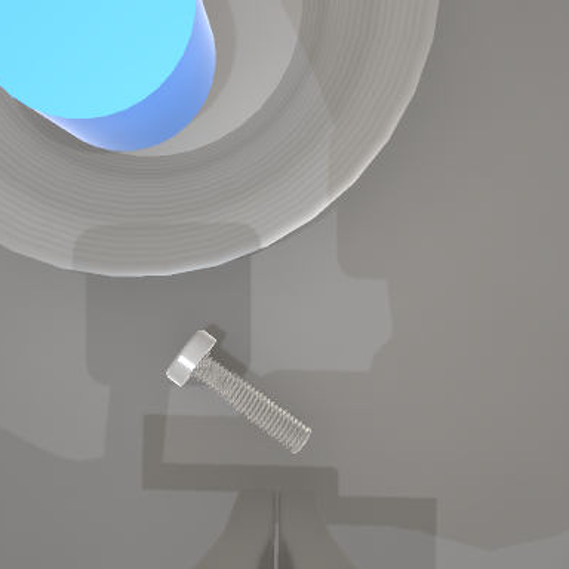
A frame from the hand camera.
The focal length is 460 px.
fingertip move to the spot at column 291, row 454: 0.4 cm to the right / 0.9 cm up / 1.5 cm forward
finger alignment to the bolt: 1.0 cm to the left / 2.9 cm up
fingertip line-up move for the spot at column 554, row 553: 7.8 cm to the right / 1.8 cm down
